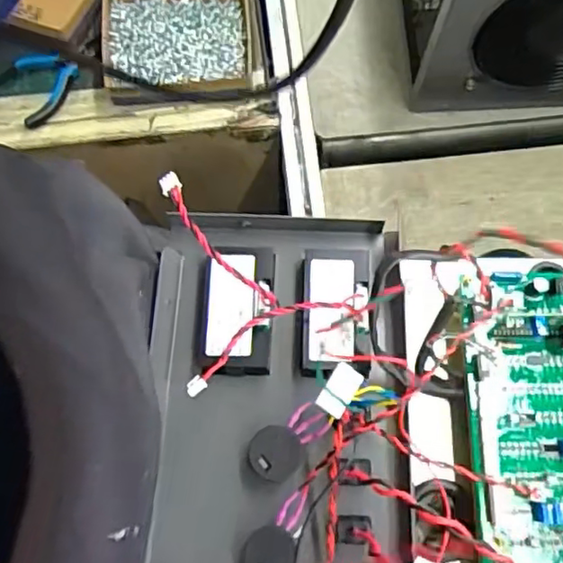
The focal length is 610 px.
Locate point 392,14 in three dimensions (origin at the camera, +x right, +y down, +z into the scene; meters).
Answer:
(0.149, -0.358, 0.789)

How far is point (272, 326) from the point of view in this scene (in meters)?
0.365

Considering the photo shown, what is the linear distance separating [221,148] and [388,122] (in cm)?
21.3

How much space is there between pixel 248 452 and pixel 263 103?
1.649ft

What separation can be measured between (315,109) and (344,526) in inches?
21.80

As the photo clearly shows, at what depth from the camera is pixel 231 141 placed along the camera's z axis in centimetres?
76.7

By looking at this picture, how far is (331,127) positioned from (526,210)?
0.855 feet

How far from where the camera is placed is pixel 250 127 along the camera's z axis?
0.751m

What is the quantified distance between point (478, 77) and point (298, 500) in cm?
53.4

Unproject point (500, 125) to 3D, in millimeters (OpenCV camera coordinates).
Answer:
(279, -200, 754)

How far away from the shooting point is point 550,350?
0.346m

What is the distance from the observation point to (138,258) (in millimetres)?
369

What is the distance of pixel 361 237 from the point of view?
39.0 centimetres

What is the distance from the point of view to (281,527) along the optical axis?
12.77 inches

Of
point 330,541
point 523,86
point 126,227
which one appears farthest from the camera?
point 523,86

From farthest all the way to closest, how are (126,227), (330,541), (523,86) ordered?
(523,86), (126,227), (330,541)

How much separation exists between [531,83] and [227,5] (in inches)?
14.94

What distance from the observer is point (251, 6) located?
756 mm

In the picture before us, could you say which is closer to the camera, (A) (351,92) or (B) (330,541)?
(B) (330,541)

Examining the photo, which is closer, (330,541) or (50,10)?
(330,541)

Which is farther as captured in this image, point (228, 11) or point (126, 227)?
point (228, 11)

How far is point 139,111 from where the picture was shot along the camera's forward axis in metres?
0.732

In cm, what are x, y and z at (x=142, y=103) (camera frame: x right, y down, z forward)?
(-16.7, -21.6, 73.1)
